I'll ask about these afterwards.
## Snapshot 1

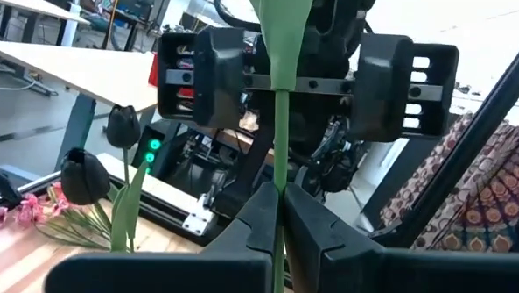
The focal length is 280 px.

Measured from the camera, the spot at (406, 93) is 0.14 m away.
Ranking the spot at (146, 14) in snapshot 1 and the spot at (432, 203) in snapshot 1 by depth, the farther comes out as the spot at (146, 14) in snapshot 1.
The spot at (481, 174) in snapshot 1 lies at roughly 2.66 m from the camera.
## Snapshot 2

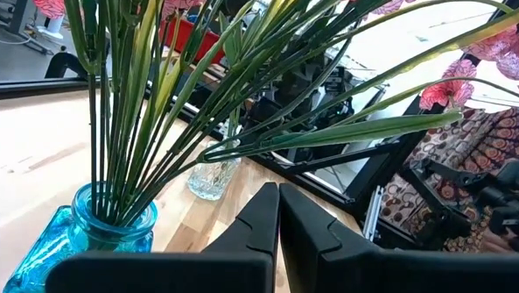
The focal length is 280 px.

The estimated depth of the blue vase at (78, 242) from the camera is 0.15 m.
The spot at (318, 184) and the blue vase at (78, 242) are 0.74 m apart.
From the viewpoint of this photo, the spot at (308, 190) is 0.80 m away.
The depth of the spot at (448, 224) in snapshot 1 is 2.74 m.
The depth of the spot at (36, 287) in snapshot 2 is 0.14 m.
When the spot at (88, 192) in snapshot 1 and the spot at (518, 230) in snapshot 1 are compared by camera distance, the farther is the spot at (518, 230) in snapshot 1.
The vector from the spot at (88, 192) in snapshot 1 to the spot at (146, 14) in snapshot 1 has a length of 5.23 m.
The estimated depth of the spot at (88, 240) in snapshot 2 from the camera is 0.15 m.
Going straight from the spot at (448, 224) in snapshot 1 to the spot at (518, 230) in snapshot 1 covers 0.62 m.
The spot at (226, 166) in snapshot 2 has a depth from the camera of 0.48 m.
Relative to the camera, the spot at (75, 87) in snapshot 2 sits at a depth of 0.57 m.
